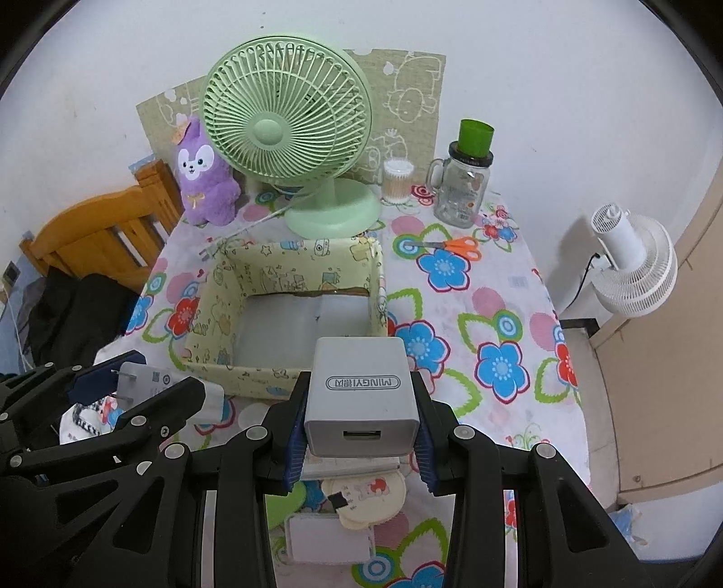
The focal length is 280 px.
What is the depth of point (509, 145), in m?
0.436
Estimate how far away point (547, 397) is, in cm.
28.7
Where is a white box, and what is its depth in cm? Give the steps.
Position in the image: (360, 405)
Endpoints: (307, 397), (414, 397)
Apparent size = 414 − 307 = 107 px
Actual size ≈ 3.7 cm
Depth = focal length × actual size ÷ apparent size = 280 × 3.7 ÷ 107 = 9.7 cm
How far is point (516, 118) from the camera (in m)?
0.382
